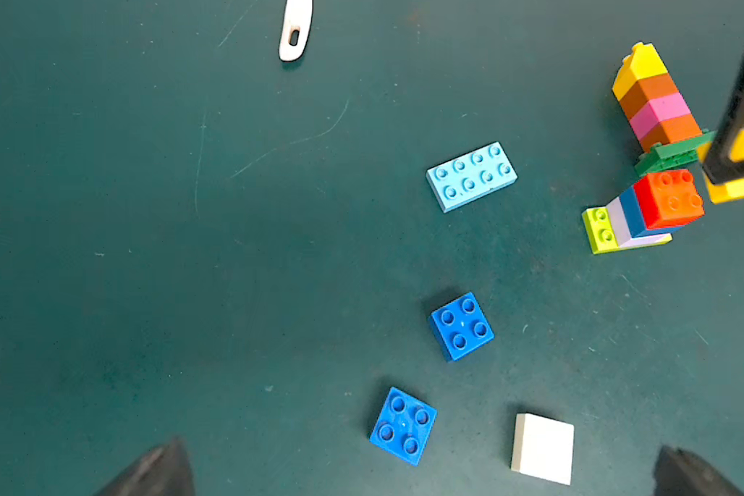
Depth reading at the mat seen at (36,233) (cm)? Tell me briefly.

Its depth is about 32.0cm.

Work out how far the blue brick seen at (404,426) is from the camera's viewpoint. Use cm. Tell me briefly.

Maybe 29.5cm.

I'm about to grab the white brick seen at (542,447). How wide is it (cm)? Tell me briefly.

It measures about 3.7cm.

Check whether the width of the blue brick seen at (404,426) is under 1cm.

No

Please compare the white brick seen at (542,447) and the light-blue long brick seen at (471,176) and say which is nearer to the camera. Tell me briefly.

The white brick is closest.

